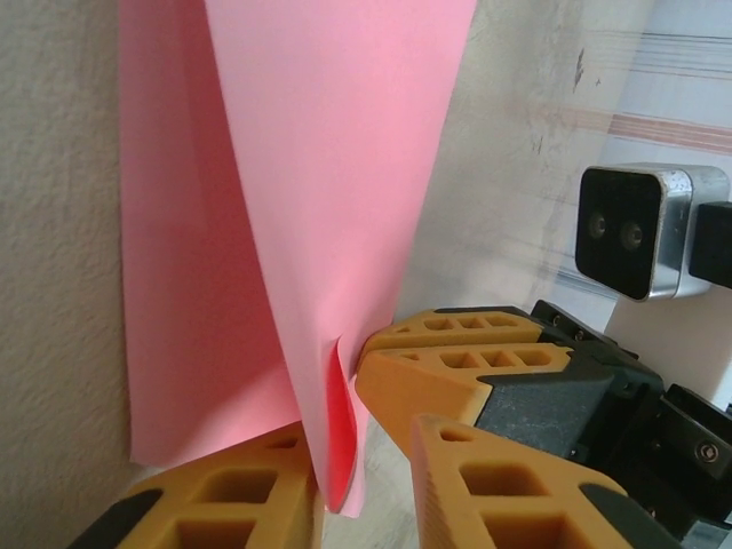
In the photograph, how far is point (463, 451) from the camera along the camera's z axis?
0.242ft

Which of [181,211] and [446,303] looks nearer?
[181,211]

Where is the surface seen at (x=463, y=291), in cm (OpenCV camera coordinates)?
(5.4, 1.0, 23.4)

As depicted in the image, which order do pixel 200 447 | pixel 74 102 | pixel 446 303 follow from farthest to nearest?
pixel 446 303 → pixel 200 447 → pixel 74 102

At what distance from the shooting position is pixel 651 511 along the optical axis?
123 mm

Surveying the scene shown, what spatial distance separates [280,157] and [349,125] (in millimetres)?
22

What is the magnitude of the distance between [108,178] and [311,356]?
0.06m

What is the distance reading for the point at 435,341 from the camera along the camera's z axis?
0.15m

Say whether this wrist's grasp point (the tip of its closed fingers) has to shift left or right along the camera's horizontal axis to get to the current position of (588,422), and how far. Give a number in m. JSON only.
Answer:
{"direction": "right", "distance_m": 0.068}

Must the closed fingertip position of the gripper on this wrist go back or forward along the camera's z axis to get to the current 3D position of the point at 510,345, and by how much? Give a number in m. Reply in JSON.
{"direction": "forward", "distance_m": 0.048}

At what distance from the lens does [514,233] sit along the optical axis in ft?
0.96

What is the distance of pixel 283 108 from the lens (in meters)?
0.08

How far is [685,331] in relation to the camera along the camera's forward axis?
0.461ft

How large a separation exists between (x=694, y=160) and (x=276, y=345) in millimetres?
665

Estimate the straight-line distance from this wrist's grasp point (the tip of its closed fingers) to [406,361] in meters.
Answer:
0.04

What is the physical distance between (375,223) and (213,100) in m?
0.06

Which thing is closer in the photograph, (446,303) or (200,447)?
(200,447)

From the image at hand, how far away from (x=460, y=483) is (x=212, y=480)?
0.04 m

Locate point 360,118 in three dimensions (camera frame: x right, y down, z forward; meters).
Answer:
(0.000, -0.035, 0.102)

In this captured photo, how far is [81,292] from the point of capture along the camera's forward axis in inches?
2.47

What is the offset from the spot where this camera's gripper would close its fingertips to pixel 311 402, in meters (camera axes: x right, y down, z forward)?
(-0.011, -0.008, -0.005)

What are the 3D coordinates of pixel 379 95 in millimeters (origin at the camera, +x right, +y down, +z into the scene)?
(4, -42, 105)

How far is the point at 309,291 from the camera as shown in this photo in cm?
10.6

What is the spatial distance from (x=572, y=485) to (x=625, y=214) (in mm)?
111

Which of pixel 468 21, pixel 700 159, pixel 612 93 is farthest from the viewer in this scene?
pixel 700 159

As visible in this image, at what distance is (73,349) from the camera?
6.4 centimetres

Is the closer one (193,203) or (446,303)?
(193,203)
